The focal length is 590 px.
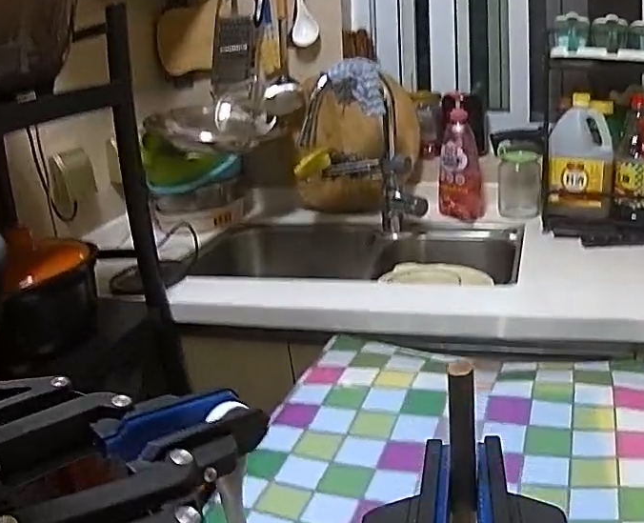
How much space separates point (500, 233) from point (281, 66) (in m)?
0.664

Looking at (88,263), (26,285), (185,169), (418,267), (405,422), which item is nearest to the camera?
(405,422)

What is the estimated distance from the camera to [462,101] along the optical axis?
4.003ft

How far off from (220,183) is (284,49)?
35.5 cm

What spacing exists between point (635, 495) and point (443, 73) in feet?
3.720

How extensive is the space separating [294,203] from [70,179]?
0.566m

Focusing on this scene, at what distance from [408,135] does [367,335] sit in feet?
1.830

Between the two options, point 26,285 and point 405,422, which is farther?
point 26,285

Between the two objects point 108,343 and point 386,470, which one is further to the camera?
point 108,343

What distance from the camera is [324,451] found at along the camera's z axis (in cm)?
62.3

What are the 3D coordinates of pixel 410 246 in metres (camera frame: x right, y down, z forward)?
(0.184, -0.032, 1.221)

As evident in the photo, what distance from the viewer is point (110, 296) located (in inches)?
41.21

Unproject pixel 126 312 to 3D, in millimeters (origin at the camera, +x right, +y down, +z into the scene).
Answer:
(-337, 80, 959)

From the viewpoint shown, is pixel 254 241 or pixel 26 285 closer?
pixel 26 285

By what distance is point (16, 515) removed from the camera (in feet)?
0.400

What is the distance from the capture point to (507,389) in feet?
2.215

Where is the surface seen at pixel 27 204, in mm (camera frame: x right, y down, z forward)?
(-599, -123, 1067)

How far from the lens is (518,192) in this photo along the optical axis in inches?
48.13

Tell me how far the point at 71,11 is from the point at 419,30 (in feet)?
2.950

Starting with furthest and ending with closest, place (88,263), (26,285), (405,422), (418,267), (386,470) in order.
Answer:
(418,267), (88,263), (26,285), (405,422), (386,470)

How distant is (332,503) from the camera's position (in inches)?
21.41

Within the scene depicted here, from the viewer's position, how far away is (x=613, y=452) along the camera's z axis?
533 mm

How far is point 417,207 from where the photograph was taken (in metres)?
1.207
